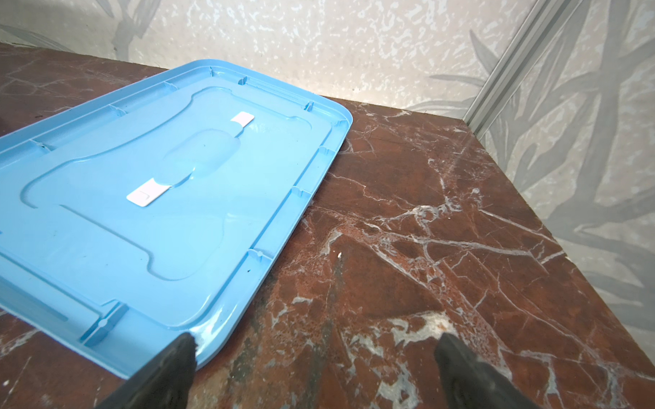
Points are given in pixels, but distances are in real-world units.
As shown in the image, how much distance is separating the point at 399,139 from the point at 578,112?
0.217 m

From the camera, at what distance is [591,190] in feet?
1.007

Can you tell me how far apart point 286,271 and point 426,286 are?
0.378 feet

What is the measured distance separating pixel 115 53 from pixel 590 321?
25.68 inches

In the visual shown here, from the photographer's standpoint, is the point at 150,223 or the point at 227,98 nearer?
the point at 150,223

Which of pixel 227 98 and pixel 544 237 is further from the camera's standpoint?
pixel 227 98

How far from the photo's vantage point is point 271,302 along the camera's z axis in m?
0.167

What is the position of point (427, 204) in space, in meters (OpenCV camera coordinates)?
(0.107, 0.001, 0.271)

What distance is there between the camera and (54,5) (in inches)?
12.50

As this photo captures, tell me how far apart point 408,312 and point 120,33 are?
51.3 cm

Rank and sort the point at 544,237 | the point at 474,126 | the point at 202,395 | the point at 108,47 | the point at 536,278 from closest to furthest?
the point at 202,395 → the point at 536,278 → the point at 544,237 → the point at 108,47 → the point at 474,126

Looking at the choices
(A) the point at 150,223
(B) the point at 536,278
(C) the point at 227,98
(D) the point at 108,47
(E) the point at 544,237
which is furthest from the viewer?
(D) the point at 108,47

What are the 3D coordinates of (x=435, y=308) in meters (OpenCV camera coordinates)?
(0.083, 0.076, 0.193)

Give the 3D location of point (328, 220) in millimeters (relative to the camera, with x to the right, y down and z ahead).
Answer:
(-1, 14, 226)

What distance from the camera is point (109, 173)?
7.82 inches

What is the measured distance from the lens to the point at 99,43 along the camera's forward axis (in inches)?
13.82

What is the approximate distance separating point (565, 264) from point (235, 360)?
31.6cm

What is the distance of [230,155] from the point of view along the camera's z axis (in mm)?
245

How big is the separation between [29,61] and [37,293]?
1.139 feet

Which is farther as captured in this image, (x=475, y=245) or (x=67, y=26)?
(x=67, y=26)

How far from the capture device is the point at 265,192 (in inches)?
8.80

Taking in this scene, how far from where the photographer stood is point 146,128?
0.245m

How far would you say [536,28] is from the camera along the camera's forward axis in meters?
0.369
